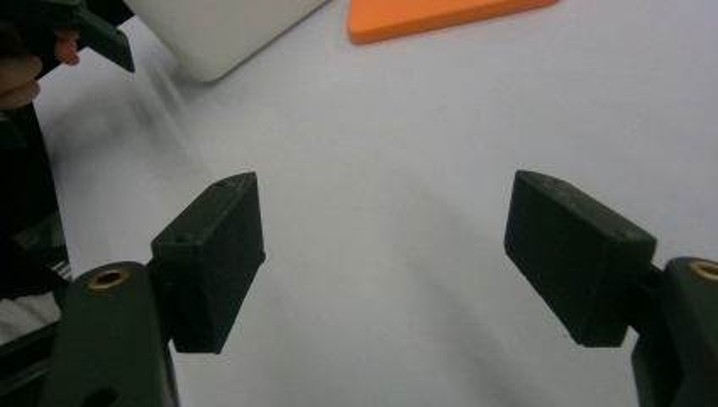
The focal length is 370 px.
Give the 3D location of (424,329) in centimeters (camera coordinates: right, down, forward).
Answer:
(2.8, 5.5, 15.9)

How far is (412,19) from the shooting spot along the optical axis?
0.262 meters

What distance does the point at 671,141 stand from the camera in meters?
0.171

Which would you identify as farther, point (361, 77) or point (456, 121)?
point (361, 77)

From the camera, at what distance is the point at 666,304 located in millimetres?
64

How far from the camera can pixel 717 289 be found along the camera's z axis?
6.2 centimetres

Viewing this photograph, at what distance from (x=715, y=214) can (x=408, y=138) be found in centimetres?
14.2

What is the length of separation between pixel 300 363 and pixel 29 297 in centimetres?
30.9

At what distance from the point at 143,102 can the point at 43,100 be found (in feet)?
0.540

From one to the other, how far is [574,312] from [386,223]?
0.119m

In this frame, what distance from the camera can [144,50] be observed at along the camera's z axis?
0.390 metres

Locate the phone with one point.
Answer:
(441, 16)

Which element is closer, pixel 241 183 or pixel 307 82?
pixel 241 183

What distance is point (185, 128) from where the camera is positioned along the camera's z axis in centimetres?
29.3

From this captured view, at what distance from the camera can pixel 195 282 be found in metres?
0.071

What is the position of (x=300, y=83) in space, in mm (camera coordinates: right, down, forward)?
(-44, -90, 278)

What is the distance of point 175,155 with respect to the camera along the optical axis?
0.913ft

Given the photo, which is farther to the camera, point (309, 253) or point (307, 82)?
point (307, 82)
